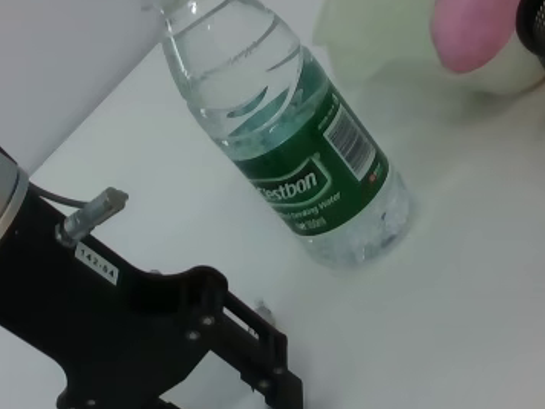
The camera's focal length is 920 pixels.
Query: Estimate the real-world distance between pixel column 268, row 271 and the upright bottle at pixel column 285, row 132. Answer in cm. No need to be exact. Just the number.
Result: 11
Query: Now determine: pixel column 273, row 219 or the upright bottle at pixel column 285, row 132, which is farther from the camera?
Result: pixel column 273, row 219
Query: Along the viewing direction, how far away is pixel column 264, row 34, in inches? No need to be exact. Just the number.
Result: 16
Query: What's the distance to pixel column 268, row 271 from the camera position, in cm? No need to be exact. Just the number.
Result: 50
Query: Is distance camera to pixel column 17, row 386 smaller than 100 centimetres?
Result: Yep
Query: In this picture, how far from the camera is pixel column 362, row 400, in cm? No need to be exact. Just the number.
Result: 39
